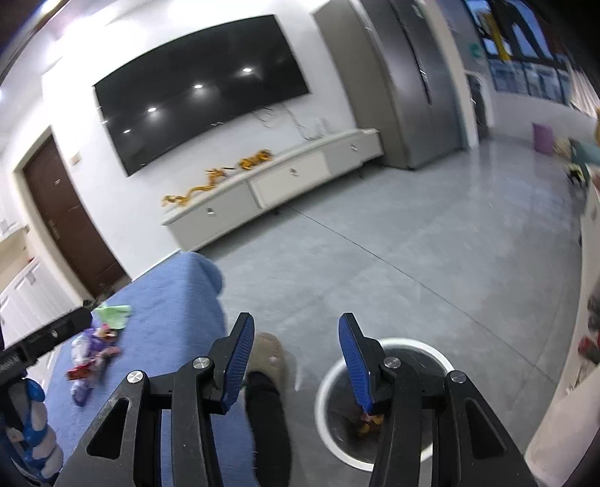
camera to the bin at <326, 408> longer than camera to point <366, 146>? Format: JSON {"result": false}
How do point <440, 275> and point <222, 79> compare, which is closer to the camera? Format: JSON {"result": "point <440, 275>"}
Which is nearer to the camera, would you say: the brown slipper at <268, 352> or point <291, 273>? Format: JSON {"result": "brown slipper at <268, 352>"}
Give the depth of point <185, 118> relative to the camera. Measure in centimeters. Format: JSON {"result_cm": 126.9}
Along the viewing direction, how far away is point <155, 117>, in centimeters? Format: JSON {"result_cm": 116.2}
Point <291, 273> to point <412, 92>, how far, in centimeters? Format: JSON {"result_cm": 170.9}
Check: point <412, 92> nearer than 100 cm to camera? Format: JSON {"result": false}
